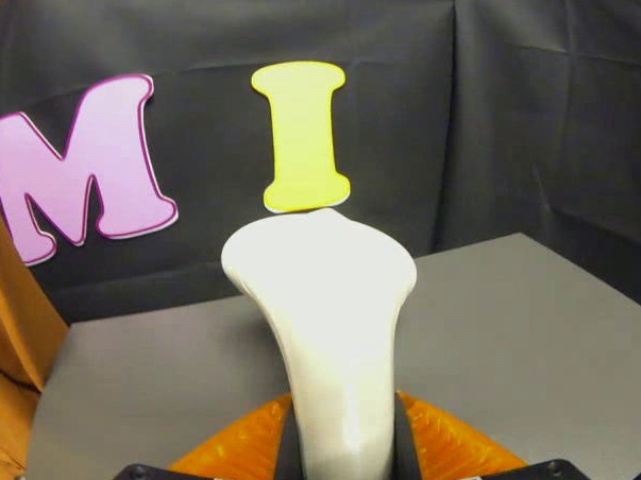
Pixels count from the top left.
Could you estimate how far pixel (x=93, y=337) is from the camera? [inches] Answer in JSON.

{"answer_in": 10.5}

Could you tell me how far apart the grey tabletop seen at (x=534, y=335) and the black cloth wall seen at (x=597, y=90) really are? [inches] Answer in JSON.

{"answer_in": 23.7}

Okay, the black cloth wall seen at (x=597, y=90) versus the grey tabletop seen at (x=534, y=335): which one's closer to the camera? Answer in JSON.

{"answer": "grey tabletop"}

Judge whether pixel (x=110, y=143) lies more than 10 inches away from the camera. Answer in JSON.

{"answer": true}

